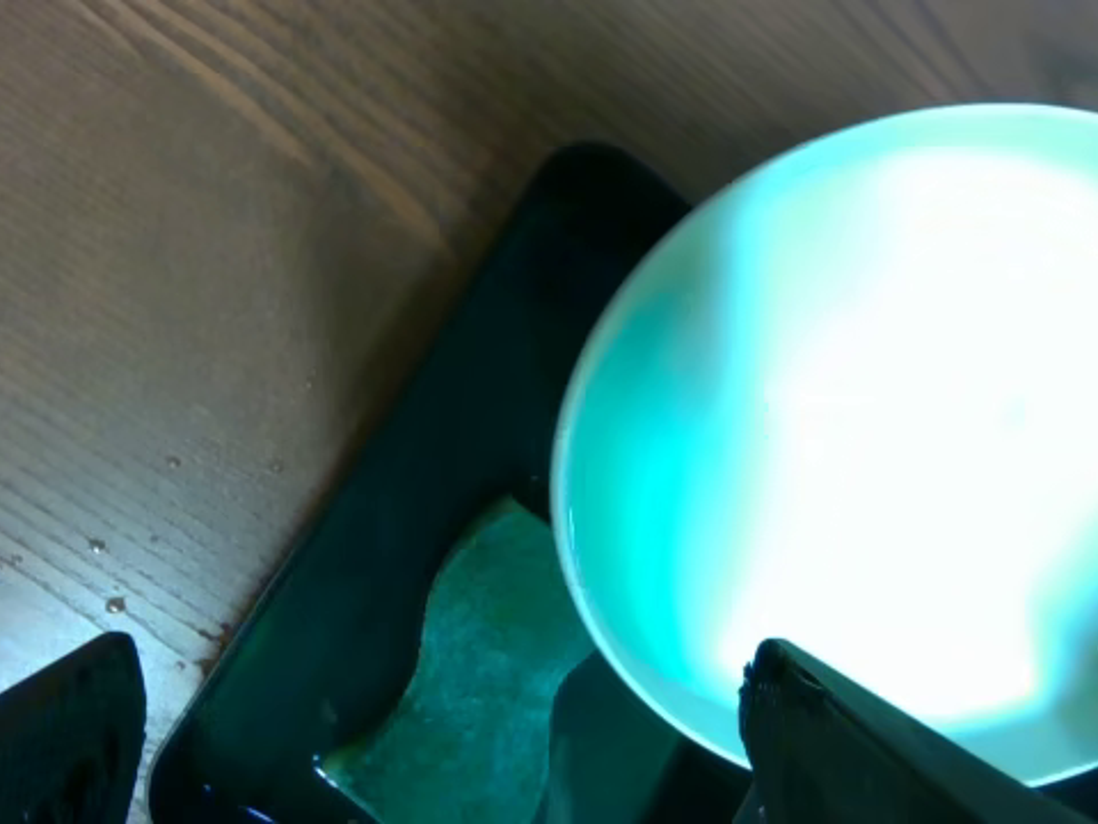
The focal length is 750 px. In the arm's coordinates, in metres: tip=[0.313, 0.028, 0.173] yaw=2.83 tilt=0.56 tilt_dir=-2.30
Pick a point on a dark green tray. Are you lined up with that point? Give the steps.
Dark green tray: at (374, 619)
Spot straight below the gripper: (319, 528)
Gap right in the picture ≈ 0.021 m
Gap up in the picture ≈ -0.033 m
Picture right, in the arm's axes = (cos(yaw), sin(yaw)) = (cos(2.83), sin(2.83)) = (-0.952, 0.307)
Picture up, in the arm's axes = (-sin(yaw), cos(yaw)) = (-0.307, -0.952)
Move = gap right × picture right + gap up × picture up = 0.021 × (-0.952, 0.307) + (-0.033) × (-0.307, -0.952) = (-0.010, 0.038) m
Target = tip + move = (0.313, 0.028) + (-0.010, 0.038) = (0.303, 0.066) m
Distance to move = √((-0.010)² + 0.038²) = 0.039 m
Lined up (within 0.02 m)? 0.039 ≥ 0.02, so no
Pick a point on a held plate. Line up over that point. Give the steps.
Held plate: at (897, 413)
Spot straight below the gripper: (319, 528)
Gap right in the picture ≈ 0.145 m
Gap up in the picture ≈ 0.040 m
Picture right, in the arm's axes = (cos(yaw), sin(yaw)) = (cos(2.83), sin(2.83)) = (-0.952, 0.307)
Picture up, in the arm's axes = (-sin(yaw), cos(yaw)) = (-0.307, -0.952)
Move = gap right × picture right + gap up × picture up = 0.145 × (-0.952, 0.307) + 0.040 × (-0.307, -0.952) = (-0.150, 0.006) m
Target = tip + move = (0.313, 0.028) + (-0.150, 0.006) = (0.163, 0.034) m
Distance to move = √((-0.150)² + 0.006²) = 0.150 m
Lined up before moving (within 0.02 m)? 0.150 ≥ 0.02, so no
